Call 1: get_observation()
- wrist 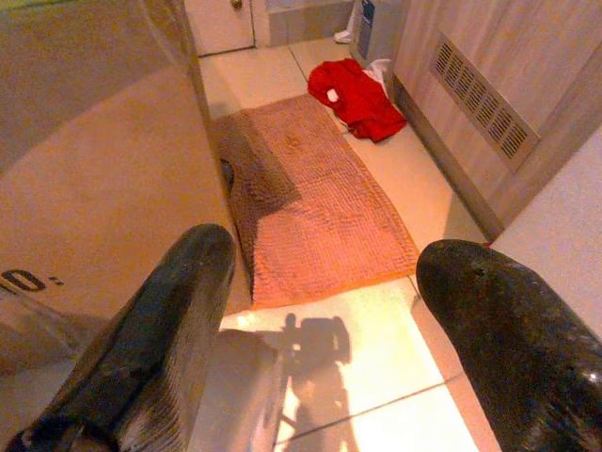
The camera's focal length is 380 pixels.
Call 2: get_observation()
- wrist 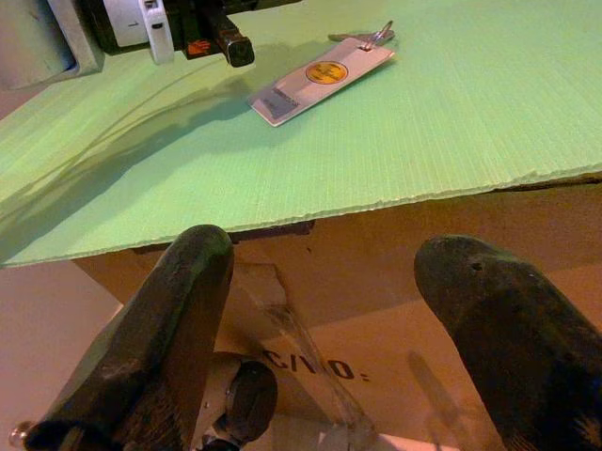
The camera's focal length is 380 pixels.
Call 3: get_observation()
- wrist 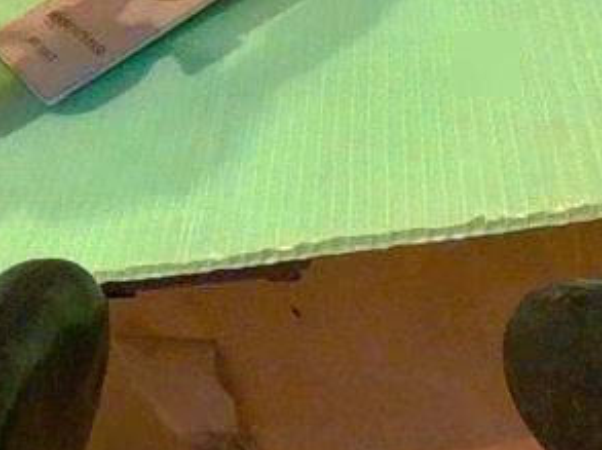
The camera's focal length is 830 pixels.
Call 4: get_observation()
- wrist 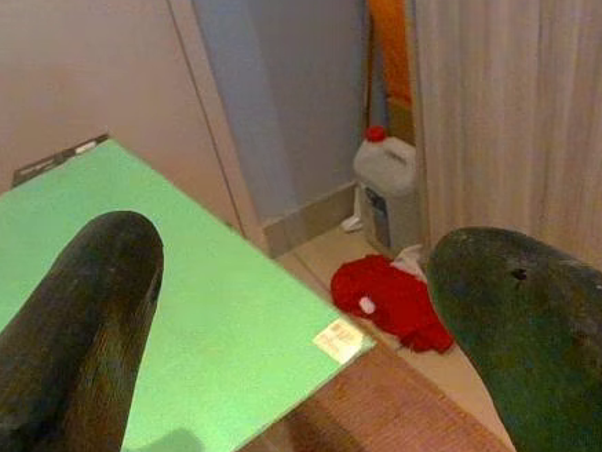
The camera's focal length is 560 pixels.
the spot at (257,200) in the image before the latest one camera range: 15.9 centimetres
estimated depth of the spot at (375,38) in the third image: 18.7 centimetres
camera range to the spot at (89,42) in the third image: 21.5 centimetres
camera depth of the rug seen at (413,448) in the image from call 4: 90.6 centimetres
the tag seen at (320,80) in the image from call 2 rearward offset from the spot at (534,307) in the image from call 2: 16.8 centimetres
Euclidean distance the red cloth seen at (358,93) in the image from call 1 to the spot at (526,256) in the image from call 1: 66.6 centimetres
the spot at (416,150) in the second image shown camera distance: 16.3 centimetres
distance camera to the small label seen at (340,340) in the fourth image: 37.7 centimetres
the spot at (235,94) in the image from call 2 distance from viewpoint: 26.9 centimetres
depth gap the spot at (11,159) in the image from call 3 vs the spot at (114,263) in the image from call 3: 3.8 centimetres
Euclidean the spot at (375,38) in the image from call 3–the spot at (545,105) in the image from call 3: 4.7 centimetres
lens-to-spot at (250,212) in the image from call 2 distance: 17.1 centimetres
